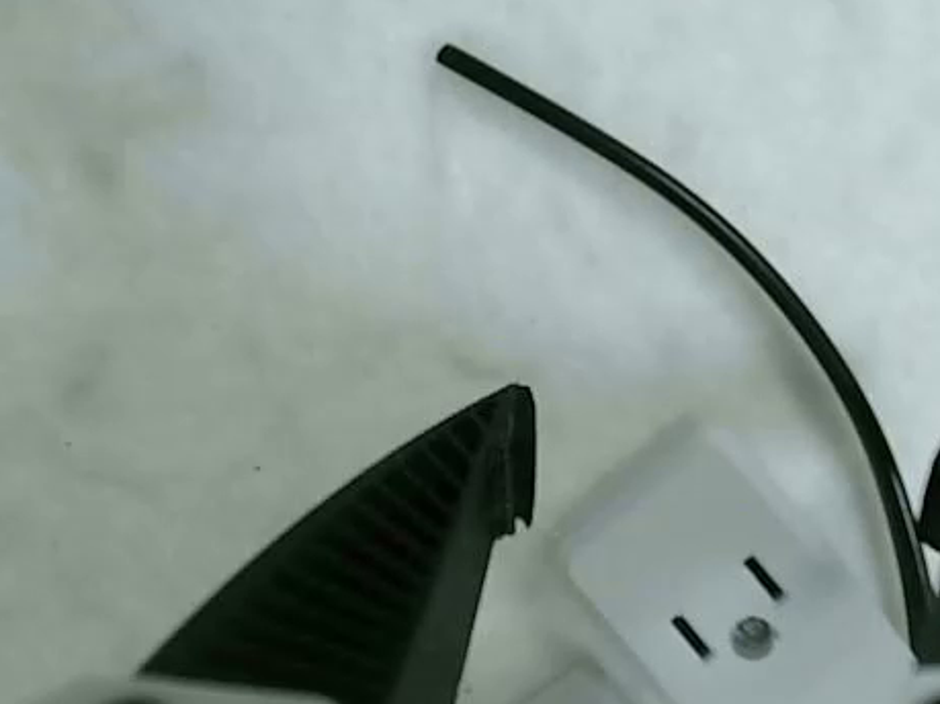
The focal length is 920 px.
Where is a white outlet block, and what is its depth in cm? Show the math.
Position in the image: (668, 547)
Opposite edges: (663, 694), (830, 552)
Size in pixels = sqrt((830 - 663)^2 + (694 - 552)^2) = 219 px
True size: about 3.0 cm
Distance from the camera = focal length * true size / size in pixels = 920 * 3.0 / 219 = 12.6 cm
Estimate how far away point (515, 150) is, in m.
0.143
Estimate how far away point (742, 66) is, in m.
0.141
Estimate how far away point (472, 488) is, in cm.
10.8
